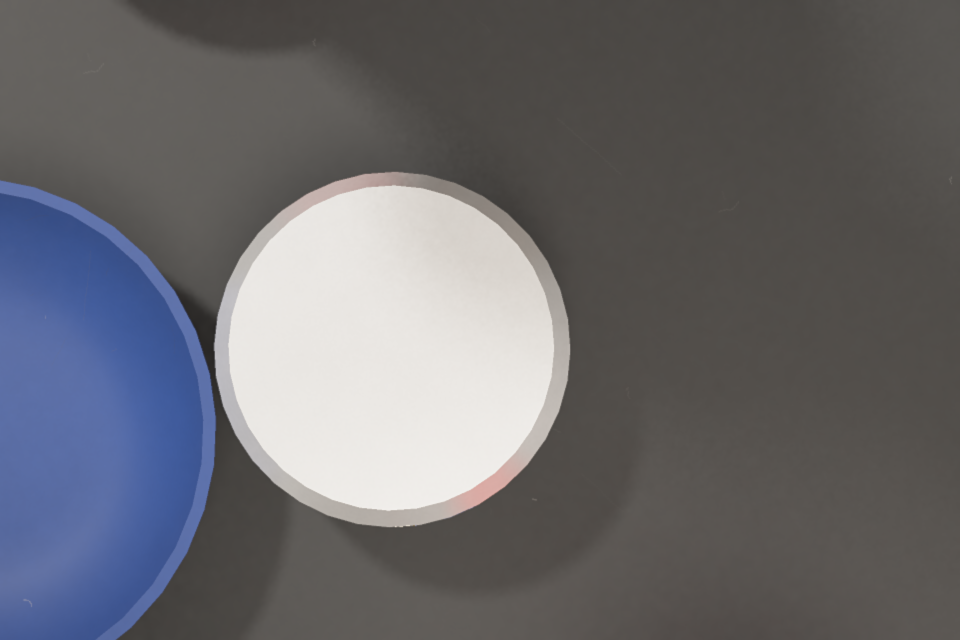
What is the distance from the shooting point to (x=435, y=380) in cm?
38.2

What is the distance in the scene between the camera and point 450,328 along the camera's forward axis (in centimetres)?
38.3

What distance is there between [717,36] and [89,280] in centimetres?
17.4

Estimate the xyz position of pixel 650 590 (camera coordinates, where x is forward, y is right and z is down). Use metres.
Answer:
(0.412, 0.043, 0.069)

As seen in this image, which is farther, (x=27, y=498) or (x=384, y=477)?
(x=27, y=498)

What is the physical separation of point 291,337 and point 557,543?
89 mm

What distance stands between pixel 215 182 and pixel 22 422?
0.079 m

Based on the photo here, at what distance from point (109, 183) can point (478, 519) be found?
0.425 ft

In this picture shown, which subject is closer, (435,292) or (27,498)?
(435,292)

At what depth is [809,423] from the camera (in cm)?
41.6

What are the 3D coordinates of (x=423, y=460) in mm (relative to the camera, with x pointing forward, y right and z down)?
(380, -13, 33)

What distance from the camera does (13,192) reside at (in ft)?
1.299

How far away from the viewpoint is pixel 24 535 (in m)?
0.410

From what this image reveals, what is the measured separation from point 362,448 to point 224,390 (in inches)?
1.41

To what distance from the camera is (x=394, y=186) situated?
0.386 meters

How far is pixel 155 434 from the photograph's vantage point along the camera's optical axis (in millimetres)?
407

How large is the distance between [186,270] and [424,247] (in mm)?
72

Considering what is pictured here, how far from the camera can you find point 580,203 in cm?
42.1

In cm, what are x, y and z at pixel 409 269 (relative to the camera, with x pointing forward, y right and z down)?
(38.4, -1.7, -1.2)

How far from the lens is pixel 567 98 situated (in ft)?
1.390
